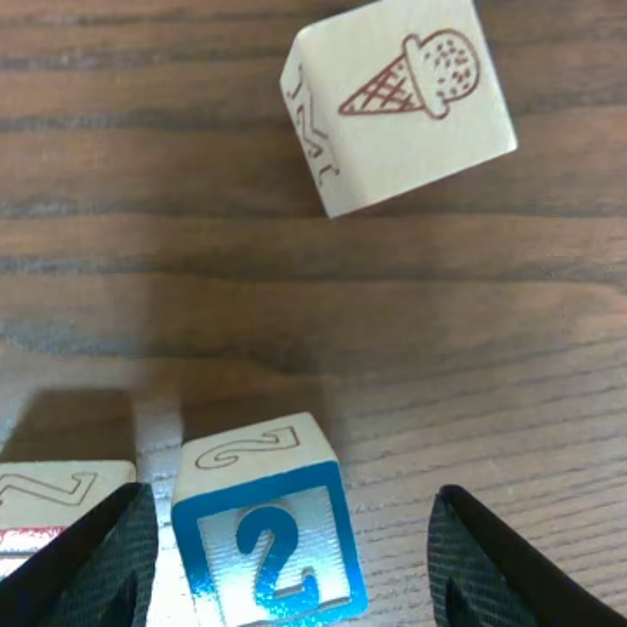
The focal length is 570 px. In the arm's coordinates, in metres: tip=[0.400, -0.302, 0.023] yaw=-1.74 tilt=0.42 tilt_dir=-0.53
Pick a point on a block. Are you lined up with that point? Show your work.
Block: pixel (262, 528)
Going straight down, the gripper lands at: (283, 514)
Offset right in the picture ≈ -0.004 m
Offset up in the picture ≈ -0.002 m
Picture right, in the arm's axes = (cos(yaw), sin(yaw)) = (cos(-1.74), sin(-1.74)) = (-0.168, -0.986)
Picture up, in the arm's axes = (-sin(yaw), cos(yaw)) = (0.986, -0.168)
Move = offset right * picture right + offset up * picture up = -0.004 * (-0.168, -0.986) + (-0.002) * (0.986, -0.168) = (-0.001, 0.004) m
Target = tip + move = (0.400, -0.302) + (-0.001, 0.004) = (0.399, -0.298) m
Length of the move = sqrt((-0.001)^2 + 0.004^2) = 0.004 m
Lined up (within 0.02 m)? 0.004 < 0.02, so yes
